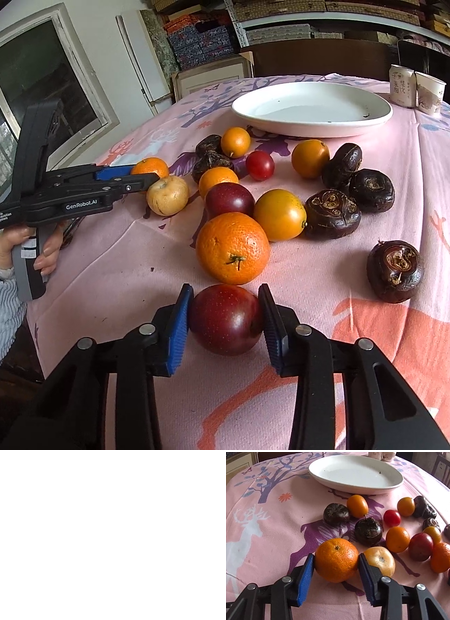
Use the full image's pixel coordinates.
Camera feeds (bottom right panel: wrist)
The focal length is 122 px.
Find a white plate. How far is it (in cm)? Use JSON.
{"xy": [355, 475], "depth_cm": 31.7}
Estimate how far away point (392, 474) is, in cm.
30.9
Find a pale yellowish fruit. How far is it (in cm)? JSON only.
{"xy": [380, 561], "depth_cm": 12.0}
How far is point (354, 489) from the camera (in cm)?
21.4
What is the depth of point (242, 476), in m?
0.382
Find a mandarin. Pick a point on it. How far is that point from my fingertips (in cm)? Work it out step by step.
Where the fingertips would meet: pixel (335, 558), depth ≈ 13.1 cm
Mandarin: pixel (336, 560), depth ≈ 10.6 cm
Ahead = object depth − fingertip depth = 10.6 − 13.1 = -2.5 cm
Right of the fingertips ≈ 0.1 cm
Down from the fingertips ≈ -0.5 cm
Straight-line distance = √(ahead² + right² + down²) = √((-2.5)² + 0.1² + (-0.5)²) = 2.6 cm
